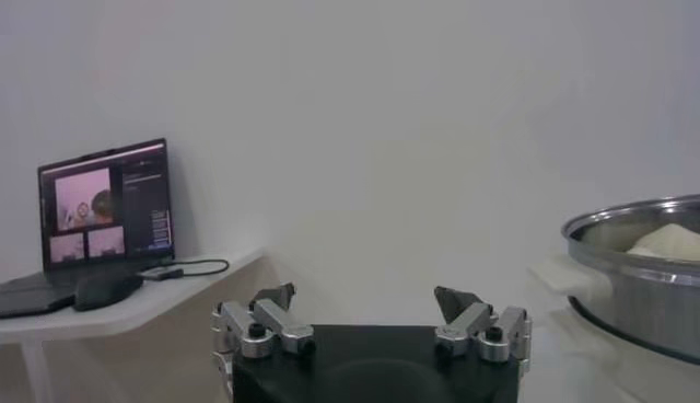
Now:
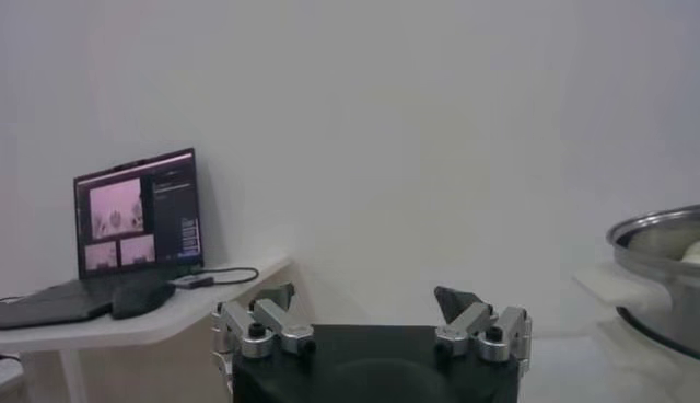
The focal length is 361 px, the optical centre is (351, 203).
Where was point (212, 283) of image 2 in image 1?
[181, 274]
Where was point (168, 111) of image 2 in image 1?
[140, 100]
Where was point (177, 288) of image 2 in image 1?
[145, 280]
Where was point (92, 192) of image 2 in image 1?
[57, 182]
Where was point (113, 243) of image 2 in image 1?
[80, 235]
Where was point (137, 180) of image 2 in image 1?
[106, 170]
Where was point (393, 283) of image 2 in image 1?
[365, 275]
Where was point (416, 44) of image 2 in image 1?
[390, 40]
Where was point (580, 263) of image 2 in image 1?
[543, 256]
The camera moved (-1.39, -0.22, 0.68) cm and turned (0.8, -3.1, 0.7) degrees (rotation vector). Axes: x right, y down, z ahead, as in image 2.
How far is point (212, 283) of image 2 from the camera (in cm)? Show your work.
In image 1: (181, 274)
Lens distortion: small
Corrected for the turn = (181, 274) rotated by (-0.8, 3.1, -0.7) degrees = (205, 279)
Shift in x = 205 − 212 = -7 px, too small to triangulate
Estimated depth ≈ 58.2 cm
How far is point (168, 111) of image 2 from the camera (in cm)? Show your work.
In image 1: (140, 100)
Lens distortion: small
Corrected for the turn = (140, 100) rotated by (-0.8, 3.1, -0.7) degrees = (165, 111)
Shift in x = 165 − 168 = -3 px, too small to triangulate
Estimated depth ≈ 82.0 cm
